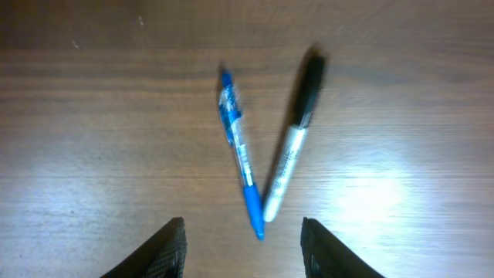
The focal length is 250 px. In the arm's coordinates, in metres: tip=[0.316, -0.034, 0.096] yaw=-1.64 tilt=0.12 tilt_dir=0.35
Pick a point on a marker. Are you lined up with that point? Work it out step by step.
Marker: at (309, 86)
Where the gripper would land: (251, 140)
Gap right in the image ≈ 0.039 m
Gap up in the image ≈ 0.043 m
Image right, in the arm's axes = (cos(yaw), sin(yaw)) = (cos(-1.64), sin(-1.64)) = (-0.069, -0.998)
Image up, in the arm's axes = (-sin(yaw), cos(yaw)) = (0.998, -0.069)
Move = gap right * image right + gap up * image up = 0.039 * (-0.069, -0.998) + 0.043 * (0.998, -0.069) = (0.040, -0.042) m
New position = tip + move = (0.316, -0.034) + (0.040, -0.042) = (0.356, -0.076) m
Distance to move = sqrt(0.040^2 + (-0.042)^2) = 0.058 m
Lined up (within 0.02 m)? 0.058 >= 0.02, so no
